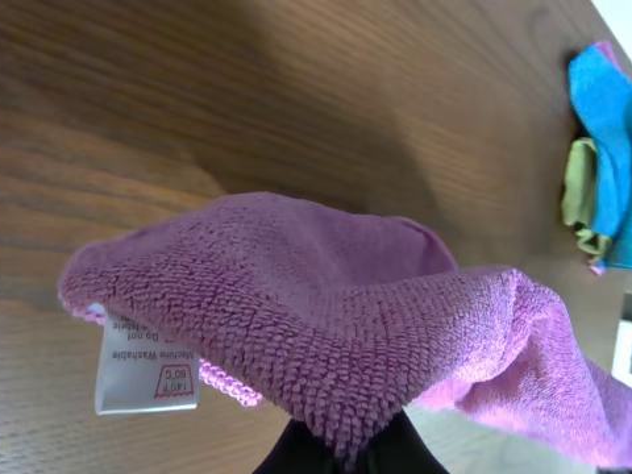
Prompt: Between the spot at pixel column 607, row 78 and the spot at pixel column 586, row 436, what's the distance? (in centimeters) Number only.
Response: 46.2

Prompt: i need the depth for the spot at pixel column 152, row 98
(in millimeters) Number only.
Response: 184

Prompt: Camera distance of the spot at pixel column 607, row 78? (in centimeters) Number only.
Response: 49.3

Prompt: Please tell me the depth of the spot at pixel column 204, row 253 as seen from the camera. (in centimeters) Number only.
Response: 10.8

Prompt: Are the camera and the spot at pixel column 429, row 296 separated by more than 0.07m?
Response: Yes.

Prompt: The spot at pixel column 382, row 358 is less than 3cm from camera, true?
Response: No.

